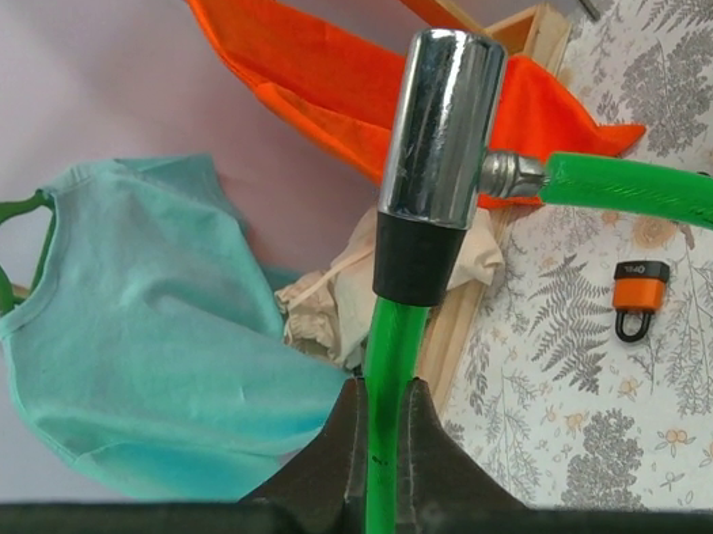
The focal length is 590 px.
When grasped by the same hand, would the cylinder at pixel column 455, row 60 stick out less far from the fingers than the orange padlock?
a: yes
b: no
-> a
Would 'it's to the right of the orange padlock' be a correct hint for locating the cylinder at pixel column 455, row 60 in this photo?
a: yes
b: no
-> b
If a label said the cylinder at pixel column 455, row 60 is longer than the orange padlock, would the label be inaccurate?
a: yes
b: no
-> a
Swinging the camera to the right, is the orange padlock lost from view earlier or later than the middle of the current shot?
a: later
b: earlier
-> a
